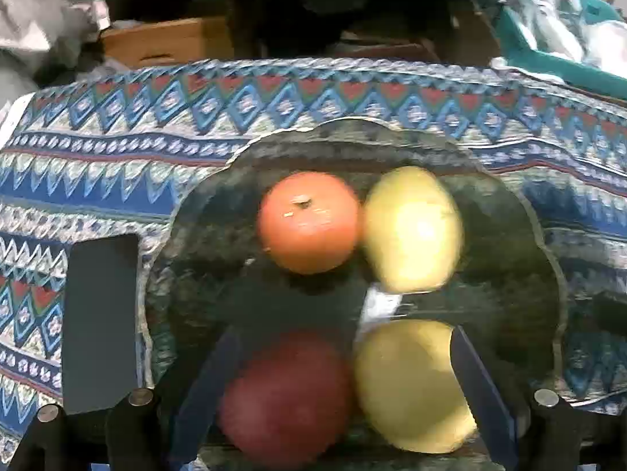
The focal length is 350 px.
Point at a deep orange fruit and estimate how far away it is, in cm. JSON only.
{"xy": [310, 215], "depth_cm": 19.9}
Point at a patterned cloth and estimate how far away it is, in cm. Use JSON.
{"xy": [103, 157], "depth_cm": 25.7}
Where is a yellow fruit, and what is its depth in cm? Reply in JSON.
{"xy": [409, 393], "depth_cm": 15.0}
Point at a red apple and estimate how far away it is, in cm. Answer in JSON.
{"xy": [288, 406], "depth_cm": 14.7}
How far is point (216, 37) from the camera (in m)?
0.598
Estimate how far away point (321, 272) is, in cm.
23.6
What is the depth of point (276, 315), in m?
0.224
